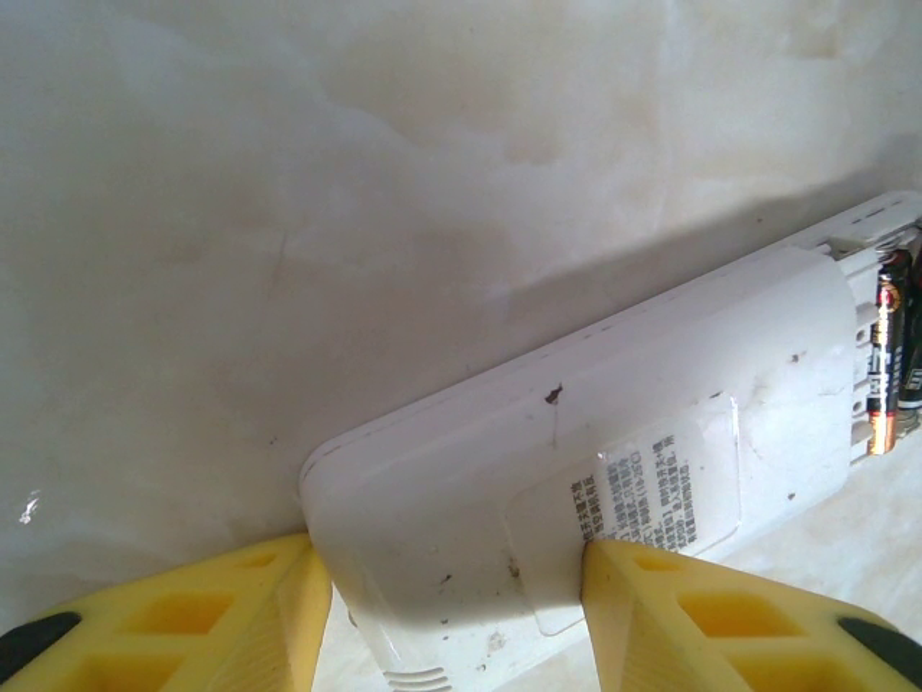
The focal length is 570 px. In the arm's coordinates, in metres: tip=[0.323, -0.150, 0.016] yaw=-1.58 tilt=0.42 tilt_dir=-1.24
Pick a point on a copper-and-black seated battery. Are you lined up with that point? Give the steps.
Copper-and-black seated battery: at (883, 368)
Spot straight below the gripper: (456, 557)
Gap right in the picture ≈ 0.081 m
Gap up in the picture ≈ 0.027 m
Picture right, in the arm's axes = (cos(yaw), sin(yaw)) = (cos(-1.58), sin(-1.58)) = (-0.009, -1.000)
Picture up, in the arm's axes = (-sin(yaw), cos(yaw)) = (1.000, -0.009)
Move = gap right * picture right + gap up * picture up = 0.081 * (-0.009, -1.000) + 0.027 * (1.000, -0.009) = (0.026, -0.081) m
Goal = tip + move = (0.323, -0.150) + (0.026, -0.081) = (0.349, -0.231) m
Length of the move = sqrt(0.026^2 + (-0.081)^2) = 0.085 m
Lined up (within 0.02 m)? 0.085 >= 0.02, so no
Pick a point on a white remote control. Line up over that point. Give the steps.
White remote control: at (604, 460)
Spot straight below the gripper: (456, 557)
Gap right in the picture ≈ 0.020 m
Gap up in the picture ≈ 0.020 m
Picture right, in the arm's axes = (cos(yaw), sin(yaw)) = (cos(-1.58), sin(-1.58)) = (-0.009, -1.000)
Picture up, in the arm's axes = (-sin(yaw), cos(yaw)) = (1.000, -0.009)
Move = gap right * picture right + gap up * picture up = 0.020 * (-0.009, -1.000) + 0.020 * (1.000, -0.009) = (0.020, -0.020) m
Goal = tip + move = (0.323, -0.150) + (0.020, -0.020) = (0.343, -0.170) m
Length of the move = sqrt(0.020^2 + (-0.020)^2) = 0.028 m
Lined up to begin with (within 0.02 m)? 0.028 >= 0.02, so no
